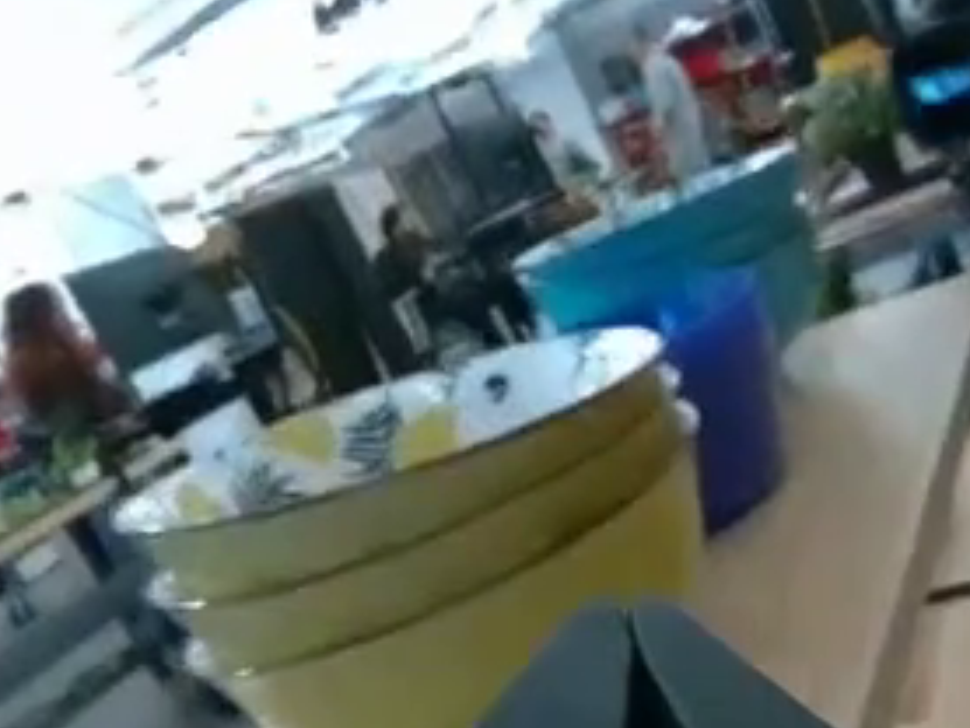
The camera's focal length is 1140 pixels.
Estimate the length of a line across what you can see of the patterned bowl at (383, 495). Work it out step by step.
Real size ~ 10.3 cm
Edge pixels: (152, 551), (659, 369)
Size in pixels = sqrt((659 - 152)**2 + (551 - 369)**2) = 539 px
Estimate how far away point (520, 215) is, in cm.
475.2
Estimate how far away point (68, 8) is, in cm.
415.7
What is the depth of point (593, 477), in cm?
21.2
